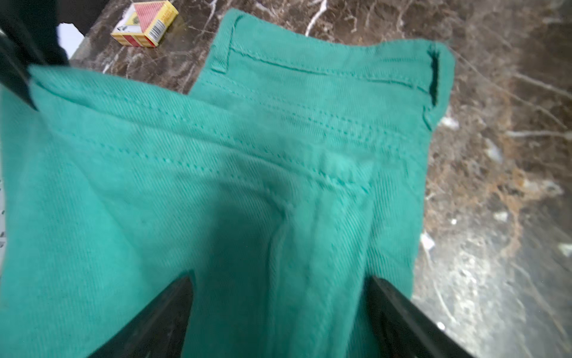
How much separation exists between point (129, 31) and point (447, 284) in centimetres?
45.4

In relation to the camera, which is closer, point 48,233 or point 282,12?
point 48,233

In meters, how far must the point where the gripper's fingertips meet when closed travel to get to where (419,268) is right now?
0.083

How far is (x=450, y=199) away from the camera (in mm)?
123

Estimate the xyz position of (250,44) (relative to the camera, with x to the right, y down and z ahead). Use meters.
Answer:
(-0.027, -0.107, 0.174)

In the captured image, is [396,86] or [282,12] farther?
[282,12]

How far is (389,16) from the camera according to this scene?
7.33 inches

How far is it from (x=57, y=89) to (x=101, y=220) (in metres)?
0.065

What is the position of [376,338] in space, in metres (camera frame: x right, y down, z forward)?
(0.040, 0.066, 0.086)

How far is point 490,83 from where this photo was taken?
139mm

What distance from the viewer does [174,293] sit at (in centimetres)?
8.1

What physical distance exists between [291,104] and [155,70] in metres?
0.245

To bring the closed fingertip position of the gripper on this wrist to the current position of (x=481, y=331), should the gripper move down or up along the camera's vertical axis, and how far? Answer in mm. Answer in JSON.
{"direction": "down", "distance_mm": 23}

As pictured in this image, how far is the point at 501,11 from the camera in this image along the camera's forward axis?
0.154 m

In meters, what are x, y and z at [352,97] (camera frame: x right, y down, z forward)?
(0.050, -0.052, 0.143)

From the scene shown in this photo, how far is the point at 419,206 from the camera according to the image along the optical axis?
121 millimetres

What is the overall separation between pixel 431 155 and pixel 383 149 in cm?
3.5

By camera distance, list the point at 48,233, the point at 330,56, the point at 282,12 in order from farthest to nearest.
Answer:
the point at 282,12 > the point at 330,56 > the point at 48,233

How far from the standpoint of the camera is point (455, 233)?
0.117 m

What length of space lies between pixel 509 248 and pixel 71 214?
0.232 m

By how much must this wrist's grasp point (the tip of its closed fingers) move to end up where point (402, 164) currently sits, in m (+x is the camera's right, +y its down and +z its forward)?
(0.076, -0.057, 0.031)

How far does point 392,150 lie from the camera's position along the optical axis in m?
0.129

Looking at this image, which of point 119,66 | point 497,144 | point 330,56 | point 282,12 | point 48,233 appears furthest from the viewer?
point 119,66

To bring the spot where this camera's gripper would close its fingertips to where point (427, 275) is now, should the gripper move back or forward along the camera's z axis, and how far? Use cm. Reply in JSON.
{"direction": "forward", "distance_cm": 1.9}

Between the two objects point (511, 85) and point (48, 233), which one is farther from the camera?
point (511, 85)

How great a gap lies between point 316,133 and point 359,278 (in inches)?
3.22

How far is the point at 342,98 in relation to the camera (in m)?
0.144
